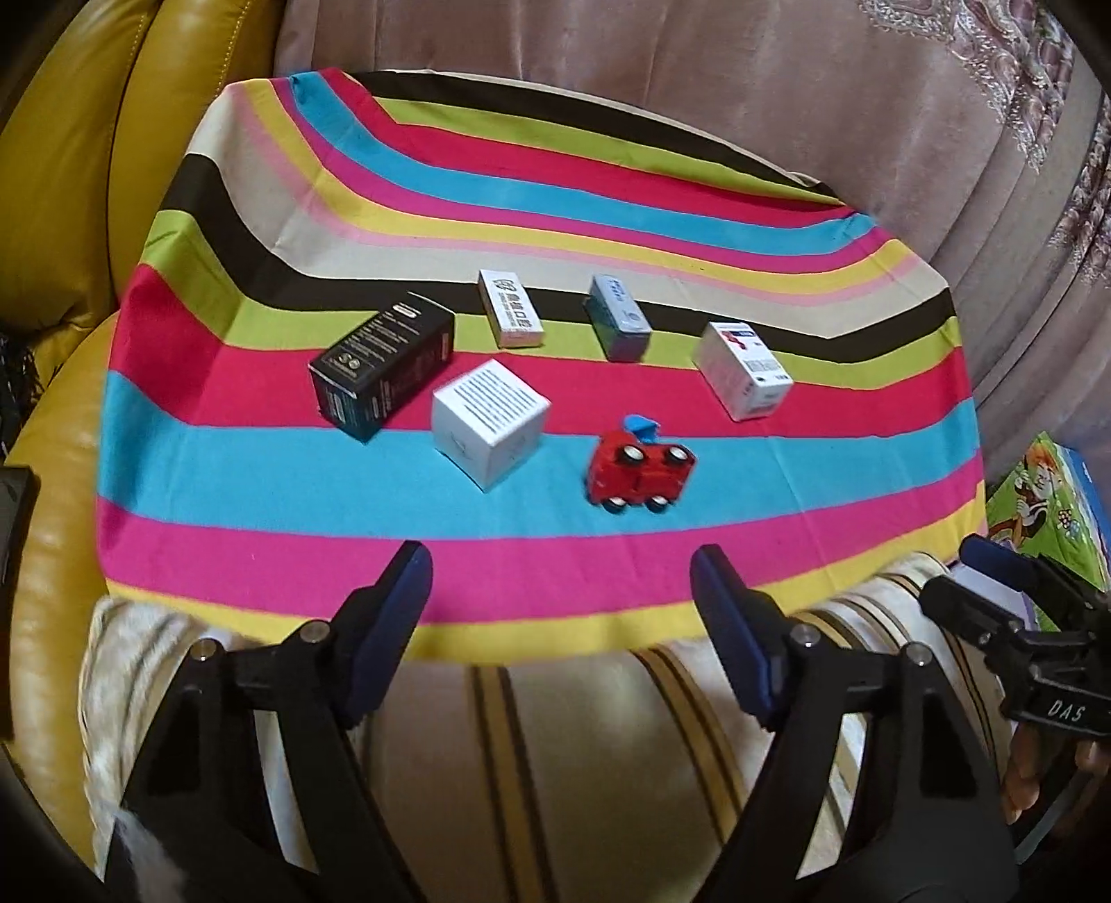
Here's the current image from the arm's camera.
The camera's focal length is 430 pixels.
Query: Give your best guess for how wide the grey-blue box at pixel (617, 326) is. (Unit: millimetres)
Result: 37mm
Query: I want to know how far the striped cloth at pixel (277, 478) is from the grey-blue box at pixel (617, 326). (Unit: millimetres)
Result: 229mm
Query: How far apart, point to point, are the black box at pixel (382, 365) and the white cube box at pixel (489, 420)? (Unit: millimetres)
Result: 64mm
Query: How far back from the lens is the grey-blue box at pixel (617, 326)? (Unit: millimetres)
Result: 282mm
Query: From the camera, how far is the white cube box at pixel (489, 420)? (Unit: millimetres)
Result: 191mm
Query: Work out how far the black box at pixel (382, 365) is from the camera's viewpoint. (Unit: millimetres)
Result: 198mm
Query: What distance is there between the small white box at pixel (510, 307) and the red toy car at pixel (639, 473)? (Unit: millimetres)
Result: 151mm
